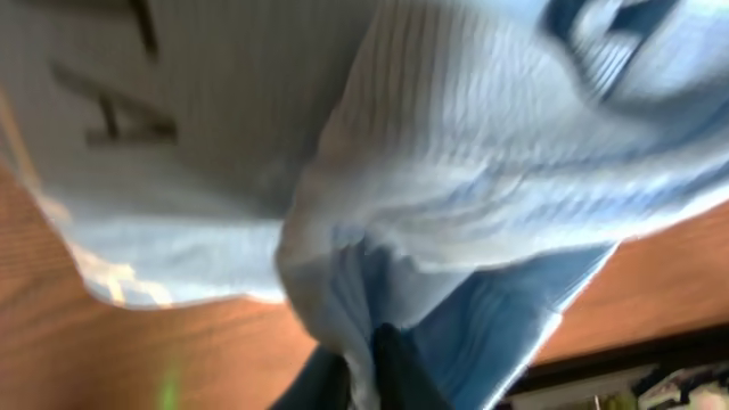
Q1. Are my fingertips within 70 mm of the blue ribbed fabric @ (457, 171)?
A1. yes

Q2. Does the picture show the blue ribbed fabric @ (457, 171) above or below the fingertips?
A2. above

